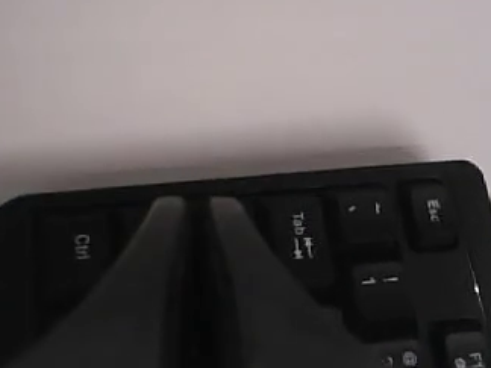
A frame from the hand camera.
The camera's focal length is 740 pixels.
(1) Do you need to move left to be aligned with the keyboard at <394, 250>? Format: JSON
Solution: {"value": false}
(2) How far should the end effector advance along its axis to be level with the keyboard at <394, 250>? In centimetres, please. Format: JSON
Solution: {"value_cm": 6.8}
